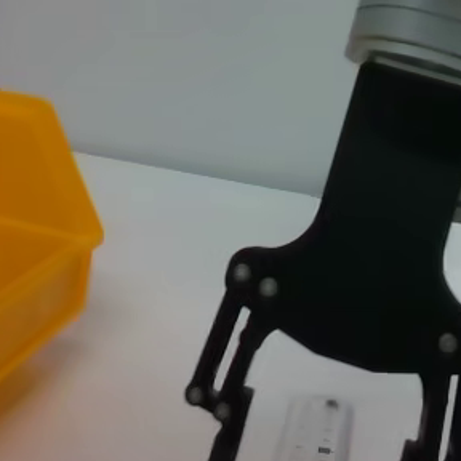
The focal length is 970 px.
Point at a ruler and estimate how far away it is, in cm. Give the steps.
Position in the image: (316, 448)
Edge pixels: (279, 435), (351, 435)
Apparent size = 351 − 279 = 72 px
Real size ≈ 3.3 cm
Distance = focal length × real size ÷ apparent size = 970 × 3.3 ÷ 72 = 44.5 cm
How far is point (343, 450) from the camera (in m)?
0.424
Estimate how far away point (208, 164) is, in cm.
80.0
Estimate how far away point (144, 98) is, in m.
0.799
